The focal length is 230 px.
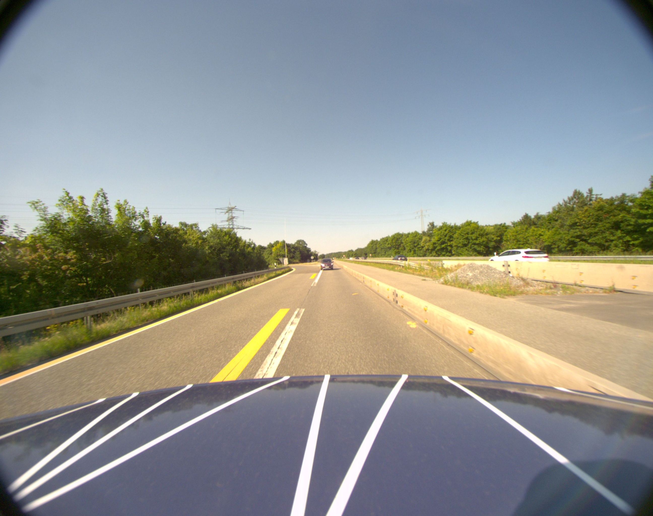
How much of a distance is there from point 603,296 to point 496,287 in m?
2.76

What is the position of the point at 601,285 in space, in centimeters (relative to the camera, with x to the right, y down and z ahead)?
(928, 85, 778)

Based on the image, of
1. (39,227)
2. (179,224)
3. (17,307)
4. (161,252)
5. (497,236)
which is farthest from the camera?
(497,236)

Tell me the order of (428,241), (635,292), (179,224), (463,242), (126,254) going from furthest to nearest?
(428,241), (463,242), (179,224), (126,254), (635,292)

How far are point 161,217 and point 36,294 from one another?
800cm

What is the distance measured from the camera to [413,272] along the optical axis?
62.0ft

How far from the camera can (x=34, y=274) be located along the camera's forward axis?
7.66 meters

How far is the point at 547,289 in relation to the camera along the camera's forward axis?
28.8 ft

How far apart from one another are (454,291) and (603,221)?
2726cm

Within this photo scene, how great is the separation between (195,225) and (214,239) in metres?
2.76

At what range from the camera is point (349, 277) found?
1901 cm

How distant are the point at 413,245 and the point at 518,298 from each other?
206 ft

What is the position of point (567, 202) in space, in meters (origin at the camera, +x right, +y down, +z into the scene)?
(42.54, -10.22, 40.66)

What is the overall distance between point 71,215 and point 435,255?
6046cm

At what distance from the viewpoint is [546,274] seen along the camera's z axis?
32.2 feet

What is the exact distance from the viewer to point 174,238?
15438mm

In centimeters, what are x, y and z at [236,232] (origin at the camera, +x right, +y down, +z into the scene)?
(-1135, -342, 2858)

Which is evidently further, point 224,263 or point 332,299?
point 224,263

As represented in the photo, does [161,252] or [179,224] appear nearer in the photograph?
[161,252]

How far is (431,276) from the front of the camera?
15.5m

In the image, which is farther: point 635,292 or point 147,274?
point 147,274

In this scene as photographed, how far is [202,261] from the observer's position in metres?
16.6

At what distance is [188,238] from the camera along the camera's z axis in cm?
1877
